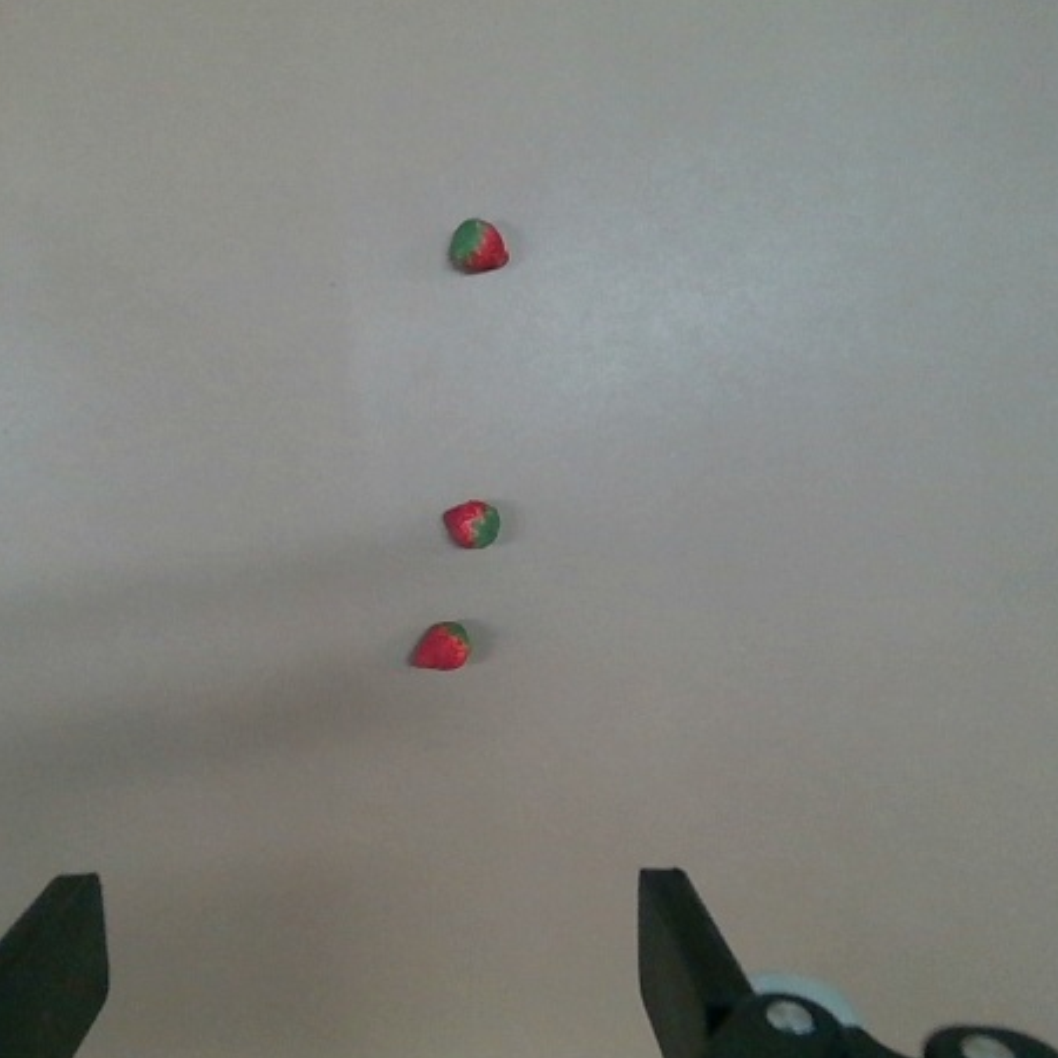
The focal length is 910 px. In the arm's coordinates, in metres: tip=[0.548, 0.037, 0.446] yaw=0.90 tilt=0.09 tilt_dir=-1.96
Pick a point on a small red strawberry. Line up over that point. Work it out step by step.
Small red strawberry: pixel (444, 646)
Spot straight below the gripper: (466, 549)
Gap right in the picture ≈ -0.015 m
Gap up in the picture ≈ -0.065 m
Picture right, in the arm's axes = (cos(yaw), sin(yaw)) = (cos(0.90), sin(0.90)) = (0.622, 0.783)
Picture up, in the arm's axes = (-sin(yaw), cos(yaw)) = (-0.783, 0.622)
Move = gap right × picture right + gap up × picture up = -0.015 × (0.622, 0.783) + (-0.065) × (-0.783, 0.622) = (0.042, -0.052) m
Target = tip + move = (0.548, 0.037) + (0.042, -0.052) = (0.590, -0.015) m
Distance to move = √(0.042² + (-0.052)²) = 0.067 m
Already lined up (within 0.02 m)? 0.067 ≥ 0.02, so no
